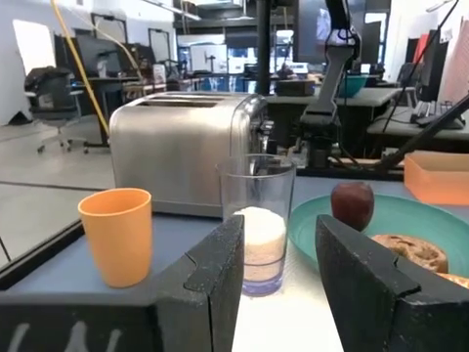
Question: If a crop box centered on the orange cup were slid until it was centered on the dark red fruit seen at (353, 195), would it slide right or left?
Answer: right

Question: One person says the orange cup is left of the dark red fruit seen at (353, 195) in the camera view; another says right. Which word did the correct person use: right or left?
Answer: left

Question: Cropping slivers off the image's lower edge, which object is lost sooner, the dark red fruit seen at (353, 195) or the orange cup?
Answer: the orange cup

